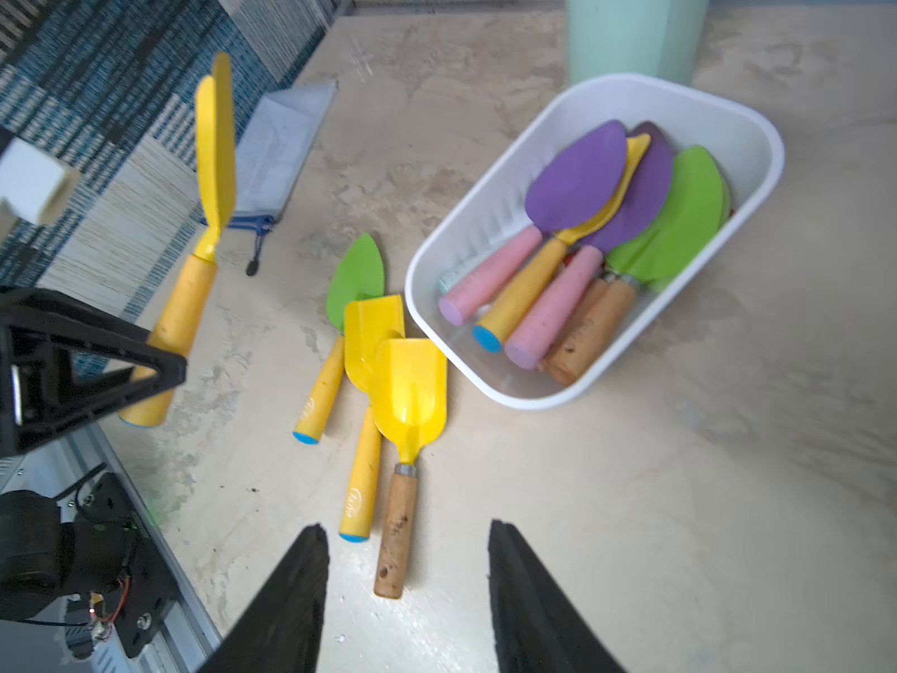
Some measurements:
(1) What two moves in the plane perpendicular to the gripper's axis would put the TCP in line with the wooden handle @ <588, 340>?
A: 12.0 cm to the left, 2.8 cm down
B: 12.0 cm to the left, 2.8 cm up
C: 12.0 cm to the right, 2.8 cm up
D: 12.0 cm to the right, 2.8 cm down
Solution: D
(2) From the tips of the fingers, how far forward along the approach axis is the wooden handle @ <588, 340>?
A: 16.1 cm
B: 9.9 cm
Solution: A
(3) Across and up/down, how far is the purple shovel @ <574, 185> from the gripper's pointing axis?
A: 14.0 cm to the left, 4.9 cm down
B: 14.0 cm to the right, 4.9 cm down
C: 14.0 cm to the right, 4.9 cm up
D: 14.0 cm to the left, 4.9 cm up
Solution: C
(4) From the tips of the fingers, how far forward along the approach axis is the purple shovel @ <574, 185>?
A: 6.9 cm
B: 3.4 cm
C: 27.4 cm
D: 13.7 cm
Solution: C
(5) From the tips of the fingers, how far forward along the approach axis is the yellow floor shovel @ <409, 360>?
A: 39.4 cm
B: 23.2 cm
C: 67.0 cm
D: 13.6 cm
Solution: B
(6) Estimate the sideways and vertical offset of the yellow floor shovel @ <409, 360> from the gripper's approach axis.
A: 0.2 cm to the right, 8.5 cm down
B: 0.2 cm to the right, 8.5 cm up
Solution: A
